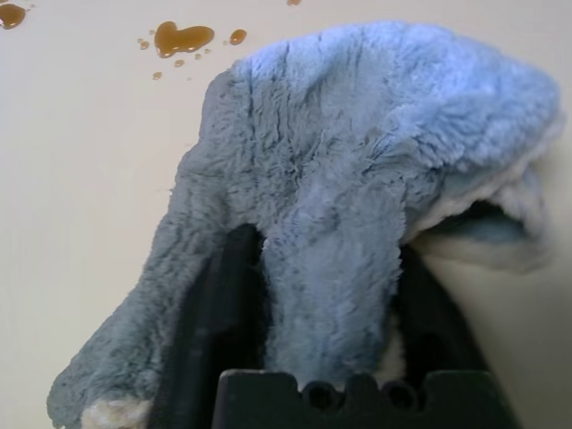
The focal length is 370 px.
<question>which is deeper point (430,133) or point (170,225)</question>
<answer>point (170,225)</answer>
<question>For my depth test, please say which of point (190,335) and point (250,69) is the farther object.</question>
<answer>point (250,69)</answer>
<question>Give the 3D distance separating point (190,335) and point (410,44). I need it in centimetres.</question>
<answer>10.1cm</answer>
